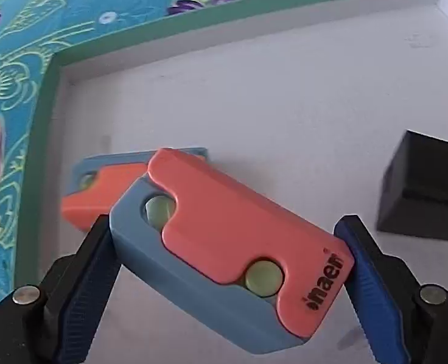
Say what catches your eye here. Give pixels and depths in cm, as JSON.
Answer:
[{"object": "pink-blue case", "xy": [233, 247], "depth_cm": 9.9}, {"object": "tray", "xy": [288, 81], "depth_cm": 20.7}]

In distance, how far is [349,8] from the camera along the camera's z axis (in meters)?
0.22

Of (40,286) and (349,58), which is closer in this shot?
(40,286)

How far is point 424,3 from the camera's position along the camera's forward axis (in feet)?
0.73

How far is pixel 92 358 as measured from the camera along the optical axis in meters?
0.15

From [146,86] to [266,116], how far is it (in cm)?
7.9

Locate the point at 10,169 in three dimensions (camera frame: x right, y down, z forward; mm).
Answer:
(-136, -4, 211)

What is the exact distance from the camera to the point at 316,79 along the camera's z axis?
0.20m

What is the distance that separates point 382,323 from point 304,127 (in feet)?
0.42

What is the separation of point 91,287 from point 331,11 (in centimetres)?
21.9

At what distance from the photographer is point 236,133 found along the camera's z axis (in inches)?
7.69

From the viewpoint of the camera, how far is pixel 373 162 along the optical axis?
0.17 metres

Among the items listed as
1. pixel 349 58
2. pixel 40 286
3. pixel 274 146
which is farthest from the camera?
pixel 349 58

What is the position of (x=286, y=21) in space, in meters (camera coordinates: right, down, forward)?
(0.041, -0.103, 0.224)

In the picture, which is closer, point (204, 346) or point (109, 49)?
point (204, 346)

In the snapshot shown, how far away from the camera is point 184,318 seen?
153 millimetres

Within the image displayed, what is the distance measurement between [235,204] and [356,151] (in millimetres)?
99

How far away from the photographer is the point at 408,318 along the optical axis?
0.07 m
